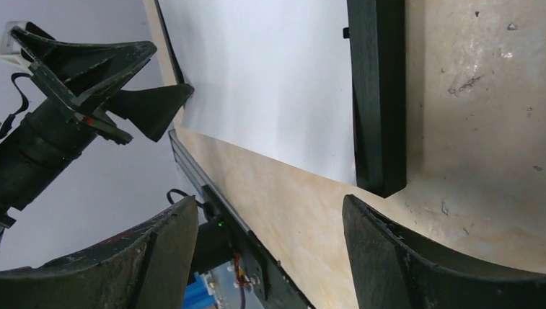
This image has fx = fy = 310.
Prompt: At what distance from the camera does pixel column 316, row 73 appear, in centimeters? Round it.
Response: 17 cm.

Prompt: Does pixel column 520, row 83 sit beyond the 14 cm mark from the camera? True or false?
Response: False.

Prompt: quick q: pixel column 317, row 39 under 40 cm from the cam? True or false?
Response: True.

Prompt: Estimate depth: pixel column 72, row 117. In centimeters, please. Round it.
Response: 28 cm.

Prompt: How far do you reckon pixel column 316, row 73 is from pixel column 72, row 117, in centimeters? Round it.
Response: 23 cm.

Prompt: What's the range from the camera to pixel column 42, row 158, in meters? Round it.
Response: 0.30 m.

